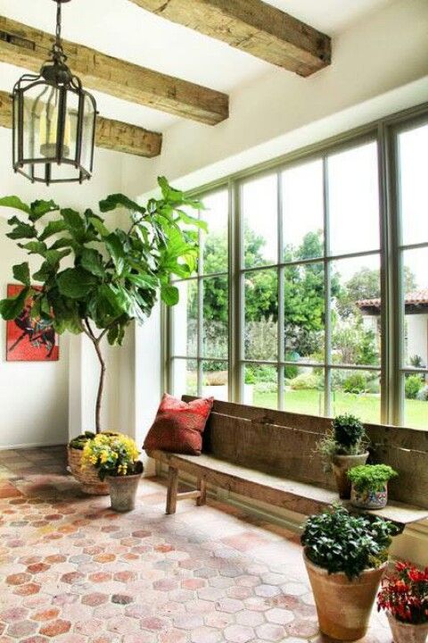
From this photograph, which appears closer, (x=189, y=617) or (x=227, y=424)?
(x=189, y=617)

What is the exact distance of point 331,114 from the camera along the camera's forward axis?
3273 millimetres

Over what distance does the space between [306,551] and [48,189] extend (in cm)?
395

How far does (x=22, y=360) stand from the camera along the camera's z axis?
21.5 feet

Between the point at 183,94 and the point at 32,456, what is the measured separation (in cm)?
415

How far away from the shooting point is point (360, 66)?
3.12 m

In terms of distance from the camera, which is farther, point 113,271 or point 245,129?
point 113,271

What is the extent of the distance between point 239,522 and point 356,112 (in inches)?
110

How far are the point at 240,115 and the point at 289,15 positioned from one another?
1023mm

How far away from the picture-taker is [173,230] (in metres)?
4.42

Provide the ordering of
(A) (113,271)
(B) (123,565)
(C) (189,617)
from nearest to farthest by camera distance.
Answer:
(C) (189,617)
(B) (123,565)
(A) (113,271)

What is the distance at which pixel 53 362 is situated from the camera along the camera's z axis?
267 inches

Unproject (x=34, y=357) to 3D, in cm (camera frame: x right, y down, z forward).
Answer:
(-221, 44, 663)

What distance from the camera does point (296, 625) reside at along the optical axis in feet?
7.79

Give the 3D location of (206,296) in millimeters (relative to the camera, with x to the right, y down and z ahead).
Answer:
(-66, -222, 4699)

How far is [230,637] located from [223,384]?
91.5 inches

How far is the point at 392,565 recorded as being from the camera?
3043mm

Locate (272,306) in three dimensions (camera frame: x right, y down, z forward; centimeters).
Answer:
(44, -11, 402)

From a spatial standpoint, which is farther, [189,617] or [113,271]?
[113,271]

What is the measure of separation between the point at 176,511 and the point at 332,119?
9.57ft

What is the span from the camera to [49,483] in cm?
475

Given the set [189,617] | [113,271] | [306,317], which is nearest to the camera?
[189,617]

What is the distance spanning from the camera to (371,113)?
3221mm
